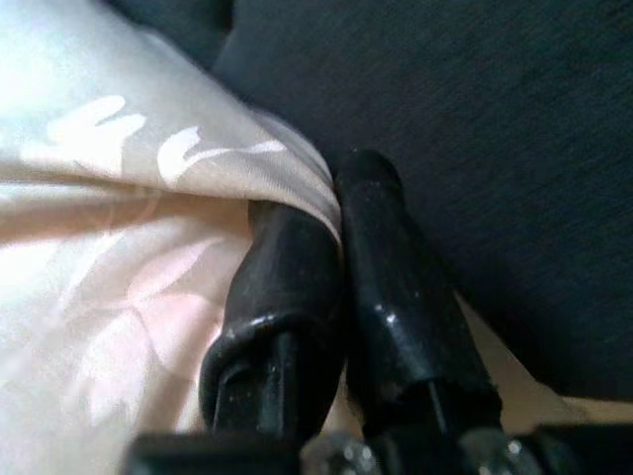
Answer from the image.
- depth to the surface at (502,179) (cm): 15
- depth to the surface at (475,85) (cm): 14
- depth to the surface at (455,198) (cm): 17
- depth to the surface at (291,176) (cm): 7
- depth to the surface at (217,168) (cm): 7
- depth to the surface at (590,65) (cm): 11
